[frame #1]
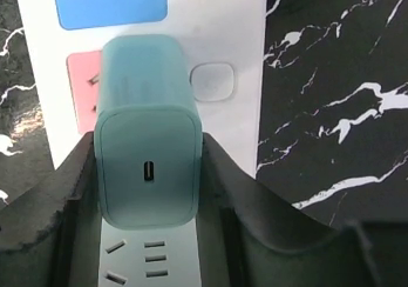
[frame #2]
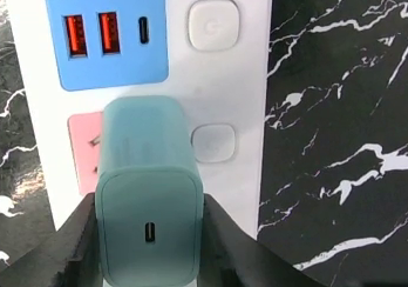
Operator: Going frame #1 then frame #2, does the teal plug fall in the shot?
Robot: yes
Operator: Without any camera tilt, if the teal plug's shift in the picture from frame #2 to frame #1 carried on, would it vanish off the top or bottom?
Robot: top
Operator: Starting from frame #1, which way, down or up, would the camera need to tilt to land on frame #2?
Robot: up
